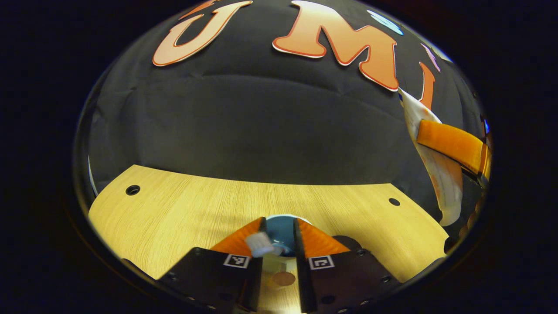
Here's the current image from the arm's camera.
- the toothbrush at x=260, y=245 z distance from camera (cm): 8.8
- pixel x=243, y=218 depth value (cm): 30.3
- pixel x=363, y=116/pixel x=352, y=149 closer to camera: pixel x=363, y=116
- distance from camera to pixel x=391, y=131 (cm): 37.2
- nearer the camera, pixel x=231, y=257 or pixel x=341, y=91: pixel x=231, y=257
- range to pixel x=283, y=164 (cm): 41.7
